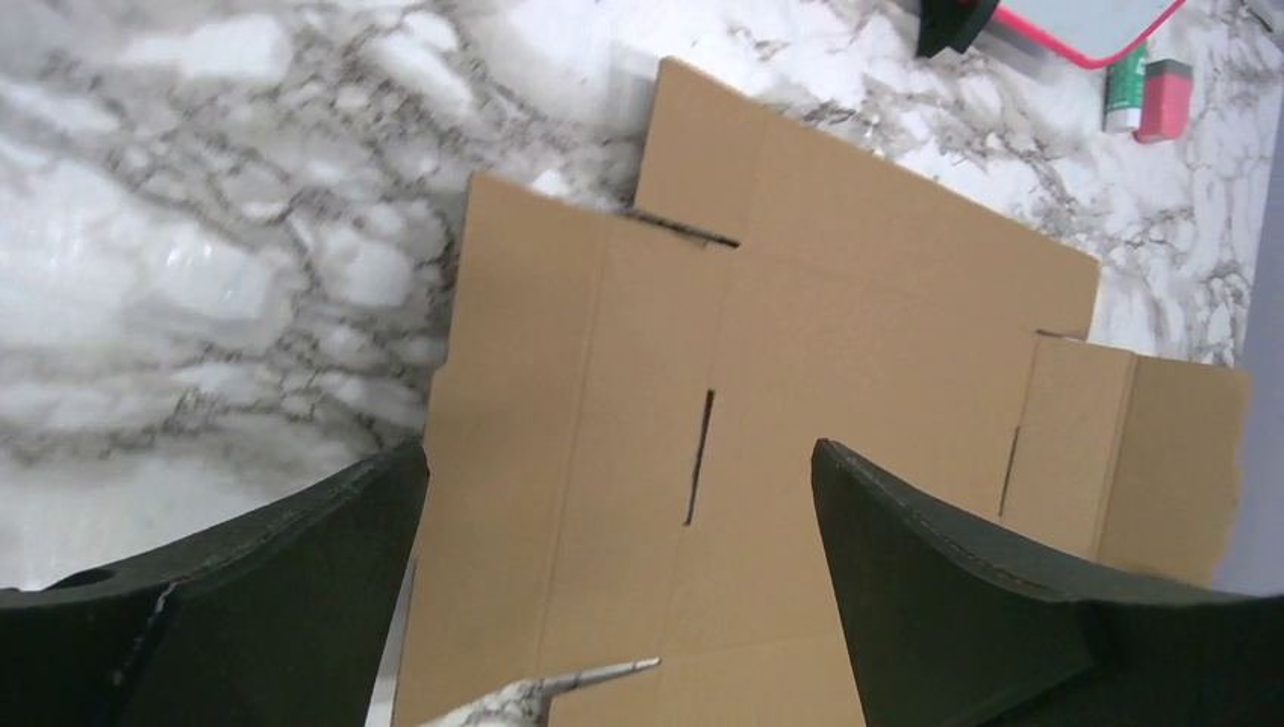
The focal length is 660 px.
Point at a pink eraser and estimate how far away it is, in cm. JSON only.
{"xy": [1169, 76], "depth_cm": 45.7}
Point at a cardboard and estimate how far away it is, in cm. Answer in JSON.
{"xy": [1125, 468], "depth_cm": 40.7}
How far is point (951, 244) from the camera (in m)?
0.358
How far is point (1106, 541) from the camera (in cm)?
41.3
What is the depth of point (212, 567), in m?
0.078
